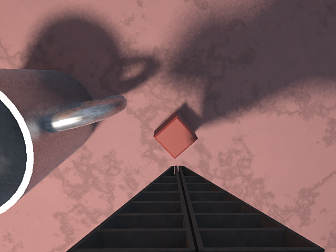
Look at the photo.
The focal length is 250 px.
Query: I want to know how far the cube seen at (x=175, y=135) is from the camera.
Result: Somewhere near 19.2 centimetres.
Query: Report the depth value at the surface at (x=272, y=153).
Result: I'd estimate 22.1 centimetres.
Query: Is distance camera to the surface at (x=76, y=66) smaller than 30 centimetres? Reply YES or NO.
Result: YES
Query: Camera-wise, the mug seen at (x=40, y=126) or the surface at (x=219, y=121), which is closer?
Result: the mug seen at (x=40, y=126)
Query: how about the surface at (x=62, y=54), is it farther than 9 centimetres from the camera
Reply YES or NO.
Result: YES
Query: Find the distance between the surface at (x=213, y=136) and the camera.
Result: Around 21.7 centimetres.
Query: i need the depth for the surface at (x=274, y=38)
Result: 20.2 centimetres, roughly.
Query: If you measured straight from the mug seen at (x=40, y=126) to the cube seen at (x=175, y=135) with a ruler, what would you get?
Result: Around 9.8 centimetres.
